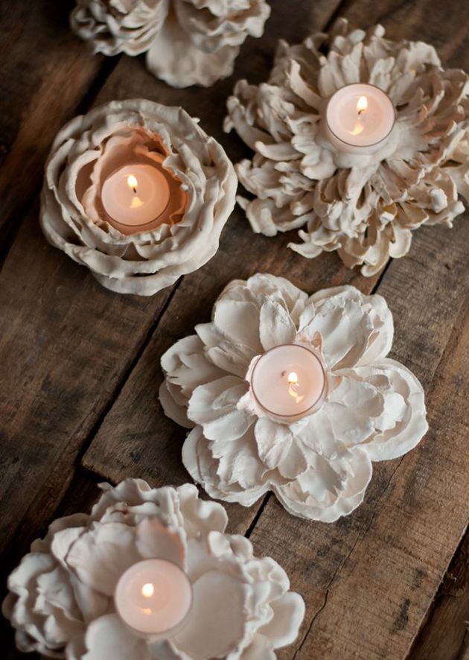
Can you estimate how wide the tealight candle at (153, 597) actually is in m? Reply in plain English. To grasp the tealight candle at (153, 597), the gripper must open about 0.039 metres.
